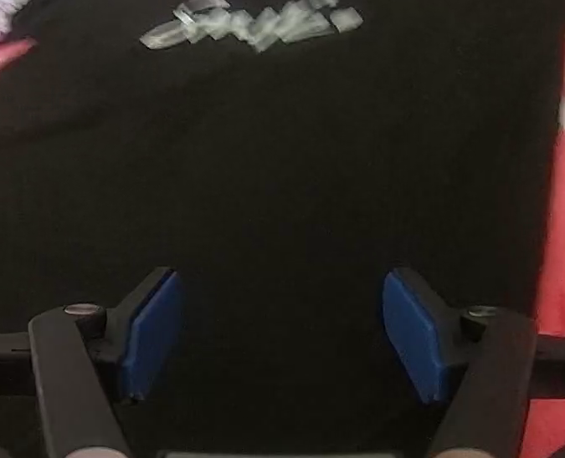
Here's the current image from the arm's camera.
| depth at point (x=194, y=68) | 37.3 centimeters. |
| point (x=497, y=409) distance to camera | 7.1 centimeters. |
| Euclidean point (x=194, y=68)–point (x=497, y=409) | 33.5 centimeters. |
